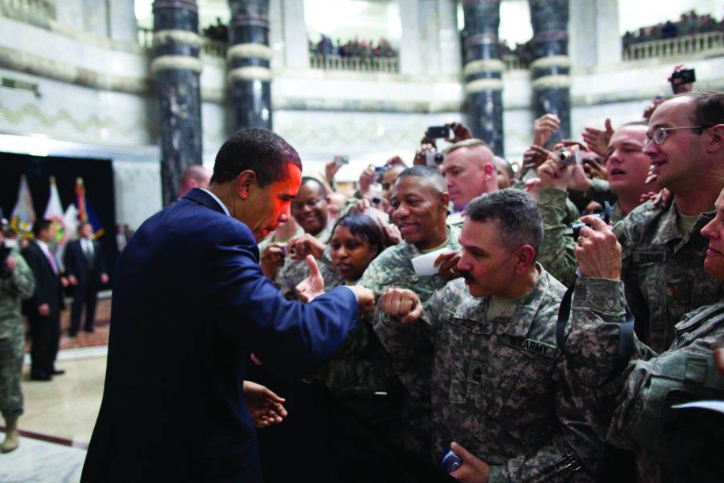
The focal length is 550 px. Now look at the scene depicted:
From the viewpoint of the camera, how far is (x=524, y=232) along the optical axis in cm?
189

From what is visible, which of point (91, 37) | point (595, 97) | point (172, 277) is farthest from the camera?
point (595, 97)

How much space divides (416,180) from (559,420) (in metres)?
1.29

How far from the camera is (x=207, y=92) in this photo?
11.7 meters

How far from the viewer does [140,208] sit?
11124 mm

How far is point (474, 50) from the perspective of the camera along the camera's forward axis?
1313 cm

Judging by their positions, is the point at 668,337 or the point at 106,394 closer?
the point at 106,394

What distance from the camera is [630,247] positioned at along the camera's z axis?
2.23 metres

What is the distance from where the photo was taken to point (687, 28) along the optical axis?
1339 cm

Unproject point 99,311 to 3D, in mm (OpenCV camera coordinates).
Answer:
(-4840, 1284, 10095)

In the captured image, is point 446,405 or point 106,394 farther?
point 446,405

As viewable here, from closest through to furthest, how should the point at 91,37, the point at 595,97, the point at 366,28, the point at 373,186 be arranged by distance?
the point at 373,186 → the point at 91,37 → the point at 595,97 → the point at 366,28

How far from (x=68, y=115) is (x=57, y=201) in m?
1.54

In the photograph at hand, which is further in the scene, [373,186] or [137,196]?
[137,196]

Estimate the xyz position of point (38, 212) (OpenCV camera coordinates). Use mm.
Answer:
(-5809, -525, 9771)

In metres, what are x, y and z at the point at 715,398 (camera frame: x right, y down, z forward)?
(0.80, 0.36, 1.27)

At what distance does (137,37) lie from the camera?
36.2 ft

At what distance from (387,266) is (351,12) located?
1943cm

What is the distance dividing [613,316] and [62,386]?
587cm

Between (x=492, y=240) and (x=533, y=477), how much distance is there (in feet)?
2.45

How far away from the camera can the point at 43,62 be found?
30.1 feet

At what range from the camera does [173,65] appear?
10.5 metres

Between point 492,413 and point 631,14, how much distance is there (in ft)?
72.3
